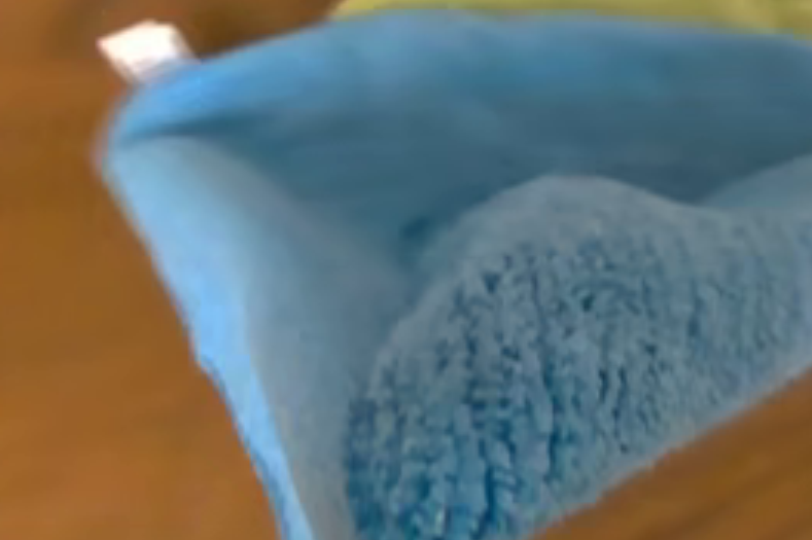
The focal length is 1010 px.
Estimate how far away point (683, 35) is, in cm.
31.0
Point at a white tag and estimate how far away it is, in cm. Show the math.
Location: (146, 50)
Edges: (113, 67), (179, 34)
Size in the image = √((179 − 113)² + (67 − 34)²) = 74 px
Physical size ≈ 2.7 cm
Distance from the camera = focal length × physical size / size in the image = 1010 × 2.7 / 74 = 36.9 cm
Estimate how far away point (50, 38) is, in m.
0.37
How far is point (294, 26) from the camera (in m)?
0.38
